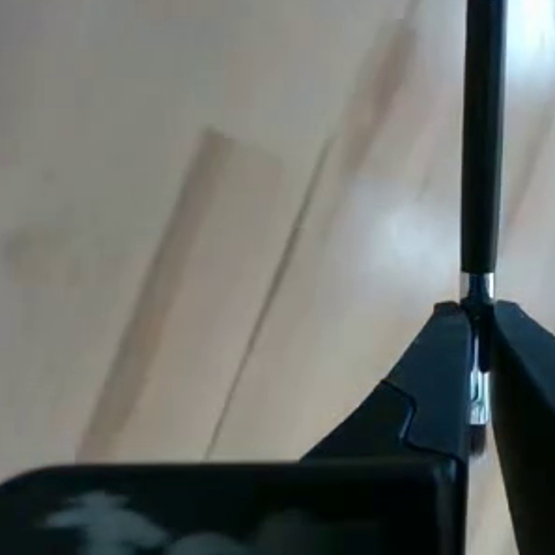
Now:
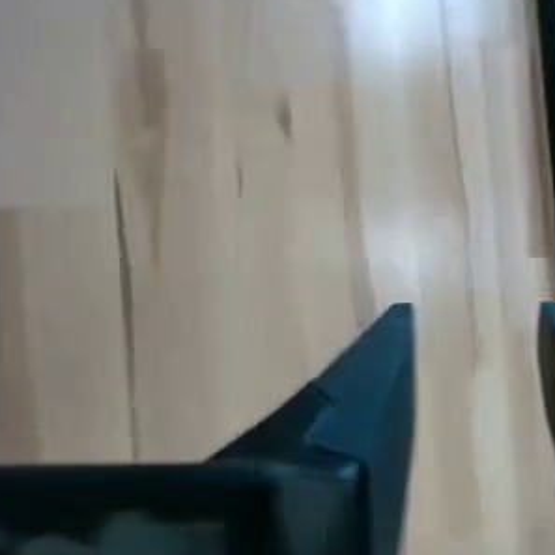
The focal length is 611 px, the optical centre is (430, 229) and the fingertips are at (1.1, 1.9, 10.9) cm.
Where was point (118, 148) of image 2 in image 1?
[341, 115]
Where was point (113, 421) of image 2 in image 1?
[208, 407]
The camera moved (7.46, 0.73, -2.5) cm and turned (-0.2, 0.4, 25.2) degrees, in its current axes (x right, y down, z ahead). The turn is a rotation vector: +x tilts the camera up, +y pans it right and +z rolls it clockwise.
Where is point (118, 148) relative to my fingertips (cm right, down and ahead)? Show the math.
Match in image 1: (341, 115)
Lens distortion: small
With the camera's turn undone = (341, 115) rotated by (0.2, -0.4, -25.2) degrees = (296, 162)
Shift in x = 296 - 118 = 178 px
Pixels from centre = 296 - 430 = -134 px
Depth = (focal length * move right - pixels from centre * move ahead) / shift = (611 * 7.46 - (-134) * (-2.5)) / 178 = (4558.06 - 335) / 178 = 4223.06 / 178 = 23.7 cm
Right of the camera = (x - centre x) * depth / focal length = (118 - 430) * 23.7 / 611 = -12.1 cm
Down from the camera = (y - centre y) * depth / focal length = (148 - 229) * 23.7 / 611 = -3.1 cm
From the fingertips = (right, down, depth) - fingertips = (-12.1, -3.1, 23.7) - (1.1, 1.9, 10.9) = (-13.2, -5.0, 12.8) cm
Between the fingers? no
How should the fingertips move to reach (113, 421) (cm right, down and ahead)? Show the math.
Match in image 1: (208, 407)
Lens distortion: small
With the camera's turn undone = (208, 407) rotated by (0.2, -0.4, -25.2) degrees = (300, 484)
Shift in x = 300 - 113 = 187 px
Pixels from centre = 300 - 430 = -130 px
Depth = (focal length * move right - pixels from centre * move ahead) / shift = (611 * 7.46 - (-130) * (-2.5)) / 187 = (4558.06 - 325) / 187 = 4233.06 / 187 = 22.6 cm
Right of the camera = (x - centre x) * depth / focal length = (113 - 430) * 22.6 / 611 = -11.7 cm
Down from the camera = (y - centre y) * depth / focal length = (421 - 229) * 22.6 / 611 = 7.1 cm
From the fingertips = (right, down, depth) - fingertips = (-11.7, 7.1, 22.6) - (1.1, 1.9, 10.9) = (-12.8, 5.2, 11.7) cm
Between the fingers? no
